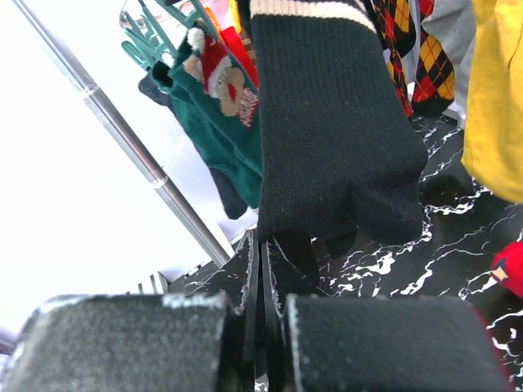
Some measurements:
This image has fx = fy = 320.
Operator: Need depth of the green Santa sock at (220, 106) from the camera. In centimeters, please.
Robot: 26.9 cm, roughly.
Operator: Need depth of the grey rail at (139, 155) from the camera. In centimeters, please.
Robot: 34.8 cm, roughly.
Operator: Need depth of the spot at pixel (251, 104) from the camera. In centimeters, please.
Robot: 30.0 cm, roughly.
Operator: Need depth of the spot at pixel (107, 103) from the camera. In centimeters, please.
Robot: 31.6 cm, roughly.
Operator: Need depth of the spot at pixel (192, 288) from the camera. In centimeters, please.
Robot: 60.2 cm, roughly.
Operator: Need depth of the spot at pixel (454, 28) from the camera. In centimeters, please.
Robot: 42.0 cm, roughly.
